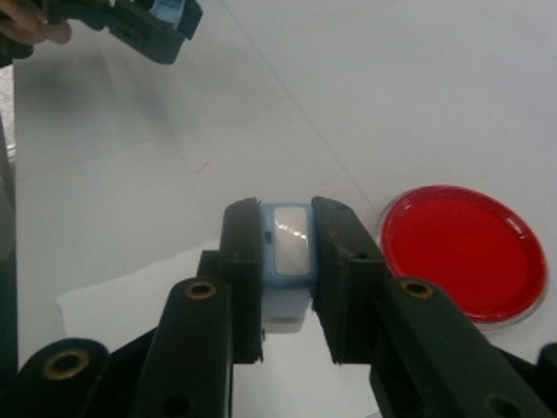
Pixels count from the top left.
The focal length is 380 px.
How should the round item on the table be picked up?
Grip it gently by its outer edge and keep it level in case there is something loose or wet inside.

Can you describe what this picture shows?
A dark gripper holds a small light-blue and white object over a pale surface with a white sheet and a round red dish on it, while part of a hand and another dark device show at the top left.

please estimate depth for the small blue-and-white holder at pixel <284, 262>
9.1 centimetres

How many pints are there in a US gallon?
There are eight pints in a US gallon.

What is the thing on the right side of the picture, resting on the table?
It is a shallow round dish that looks bright red inside with a clear rim.

